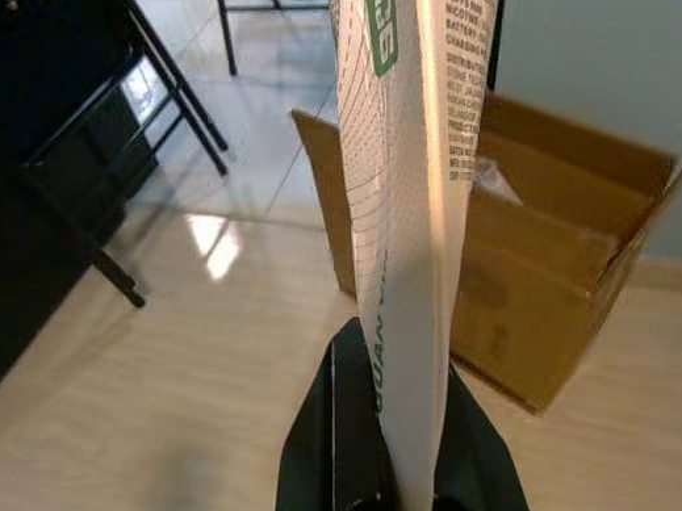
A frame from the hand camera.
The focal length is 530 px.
Distance of pixel column 112, row 411 from the lens, in cm? Return JSON.
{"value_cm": 90.3}
Need to know if pixel column 452, row 248 is further from the camera than pixel column 63, row 327. Return JSON.
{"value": false}
Report the depth value at pixel column 326, row 220. [cm] Return JSON.
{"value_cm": 84.3}
From the camera's point of view, is pixel column 130, row 296 more than 60 cm away? Return JSON.
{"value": true}
